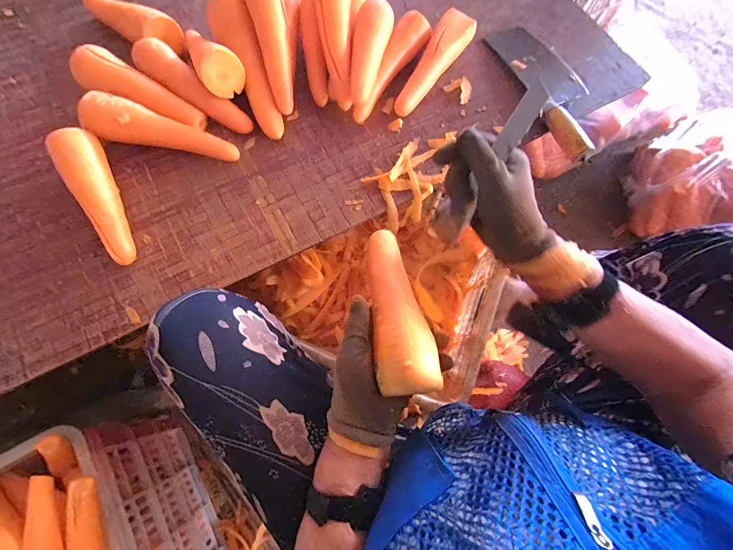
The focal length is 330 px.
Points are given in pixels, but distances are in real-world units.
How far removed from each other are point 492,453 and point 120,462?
54.4 centimetres

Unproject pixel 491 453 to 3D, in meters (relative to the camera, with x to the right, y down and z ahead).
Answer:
(0.105, 0.150, 0.281)

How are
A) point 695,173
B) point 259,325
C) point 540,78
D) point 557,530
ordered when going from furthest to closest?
point 695,173
point 540,78
point 259,325
point 557,530

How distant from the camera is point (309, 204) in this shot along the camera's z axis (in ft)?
1.507

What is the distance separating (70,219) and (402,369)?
1.564ft

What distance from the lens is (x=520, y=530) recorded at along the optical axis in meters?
0.223

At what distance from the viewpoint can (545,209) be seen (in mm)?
886

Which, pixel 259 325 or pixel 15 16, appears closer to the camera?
pixel 259 325

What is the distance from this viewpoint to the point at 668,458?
0.250m

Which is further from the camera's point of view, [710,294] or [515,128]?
[710,294]

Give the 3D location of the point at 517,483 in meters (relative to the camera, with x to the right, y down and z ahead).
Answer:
(0.115, 0.158, 0.252)

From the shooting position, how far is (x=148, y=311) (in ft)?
1.347

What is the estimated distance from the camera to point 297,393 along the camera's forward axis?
0.351 m

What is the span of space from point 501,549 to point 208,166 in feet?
1.694

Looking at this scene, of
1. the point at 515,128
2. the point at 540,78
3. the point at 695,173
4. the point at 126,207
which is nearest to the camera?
the point at 515,128

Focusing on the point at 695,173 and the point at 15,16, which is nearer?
the point at 15,16

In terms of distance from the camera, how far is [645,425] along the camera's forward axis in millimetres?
356

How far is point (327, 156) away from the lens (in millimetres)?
481

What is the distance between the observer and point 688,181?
677mm

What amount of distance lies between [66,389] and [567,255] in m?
0.960

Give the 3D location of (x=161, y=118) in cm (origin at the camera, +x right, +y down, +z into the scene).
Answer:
(-27.5, -20.9, 44.7)

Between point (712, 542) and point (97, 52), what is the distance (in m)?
0.773

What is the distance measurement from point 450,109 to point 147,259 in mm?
479
